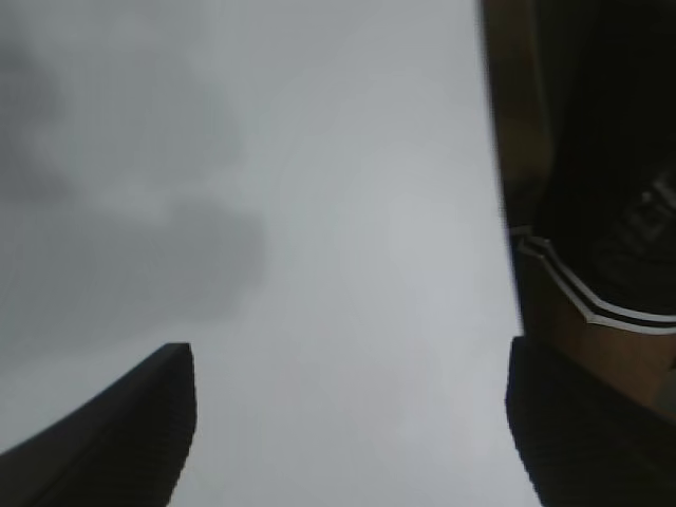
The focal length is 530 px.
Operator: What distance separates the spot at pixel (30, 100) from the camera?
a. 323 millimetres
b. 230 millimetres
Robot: b.
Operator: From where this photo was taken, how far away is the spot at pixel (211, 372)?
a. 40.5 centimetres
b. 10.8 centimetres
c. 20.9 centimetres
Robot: b.
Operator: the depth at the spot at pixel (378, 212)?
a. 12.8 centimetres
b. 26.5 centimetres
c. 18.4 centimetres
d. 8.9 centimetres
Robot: b.
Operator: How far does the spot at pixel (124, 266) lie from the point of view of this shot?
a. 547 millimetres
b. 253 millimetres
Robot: b.
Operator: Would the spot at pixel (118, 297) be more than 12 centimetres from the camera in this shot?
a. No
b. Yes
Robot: b.
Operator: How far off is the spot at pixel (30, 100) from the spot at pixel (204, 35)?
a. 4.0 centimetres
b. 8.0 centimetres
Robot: b.
